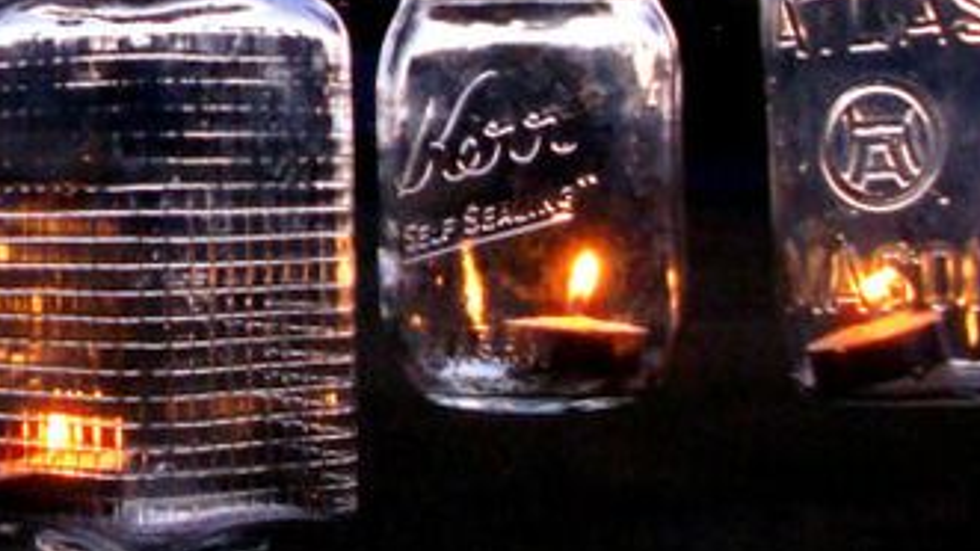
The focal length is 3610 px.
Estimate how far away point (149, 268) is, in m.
0.846
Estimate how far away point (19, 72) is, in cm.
88.2
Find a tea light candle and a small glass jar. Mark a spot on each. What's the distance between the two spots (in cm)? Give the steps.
Tea light candle: at (578, 345), depth ≈ 102.2 cm
Small glass jar: at (152, 226), depth ≈ 84.9 cm
Offset in the image plane ≈ 12.3 cm
Depth offset = 102.2 − 84.9 = 17.3 cm
Total distance = √(offset in the image plane² + depth offset²) = √(12.3² + 17.3²) = 21.2 cm
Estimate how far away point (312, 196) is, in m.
0.883
